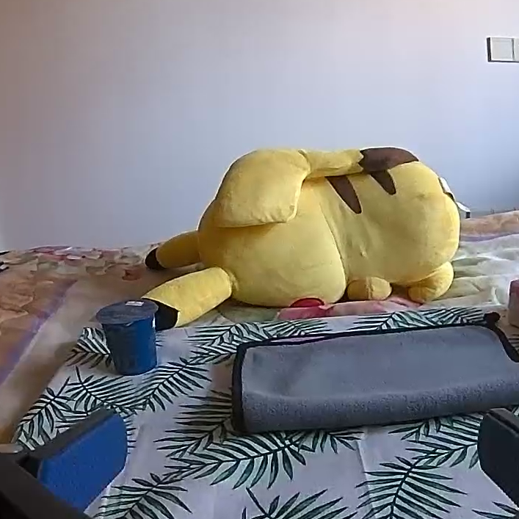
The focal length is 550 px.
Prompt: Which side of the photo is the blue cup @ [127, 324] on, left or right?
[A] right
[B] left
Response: [B]

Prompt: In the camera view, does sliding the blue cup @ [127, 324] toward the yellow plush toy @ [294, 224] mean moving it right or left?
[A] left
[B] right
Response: [B]

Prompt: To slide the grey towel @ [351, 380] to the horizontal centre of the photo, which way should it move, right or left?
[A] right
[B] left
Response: [B]

